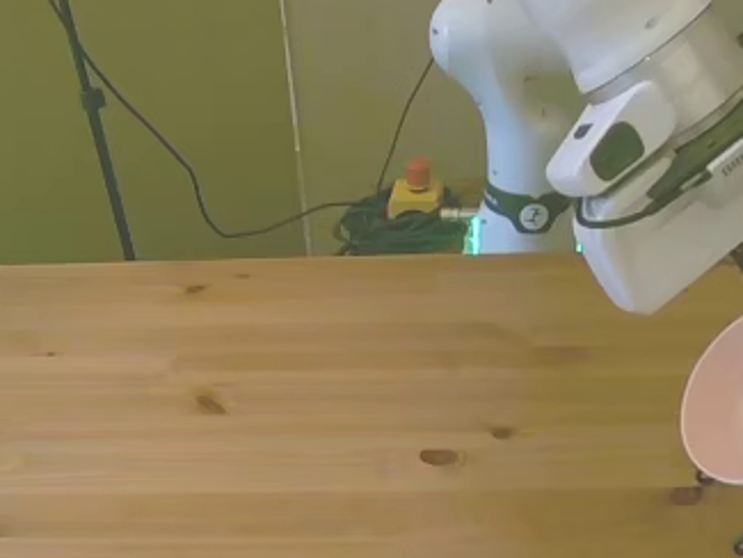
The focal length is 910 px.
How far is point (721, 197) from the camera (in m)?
0.52
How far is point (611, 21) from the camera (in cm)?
48.3
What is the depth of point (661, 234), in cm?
52.4
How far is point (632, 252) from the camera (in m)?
0.52
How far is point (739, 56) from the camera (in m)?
0.50
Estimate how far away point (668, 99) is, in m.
0.49
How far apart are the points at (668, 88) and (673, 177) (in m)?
0.06
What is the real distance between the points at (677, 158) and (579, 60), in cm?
8.0
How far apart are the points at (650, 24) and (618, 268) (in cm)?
13.4
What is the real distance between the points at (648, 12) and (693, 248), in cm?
13.6
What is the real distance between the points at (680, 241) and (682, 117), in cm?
7.3
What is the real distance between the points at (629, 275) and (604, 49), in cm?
12.7
